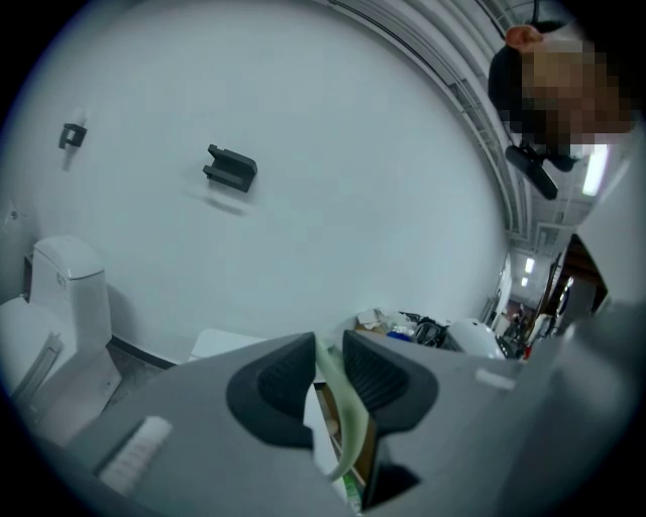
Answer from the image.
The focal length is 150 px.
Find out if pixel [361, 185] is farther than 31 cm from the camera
yes
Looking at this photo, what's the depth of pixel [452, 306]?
Pixel [452, 306] sits about 119 cm away.
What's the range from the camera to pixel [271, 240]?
Around 57 cm.
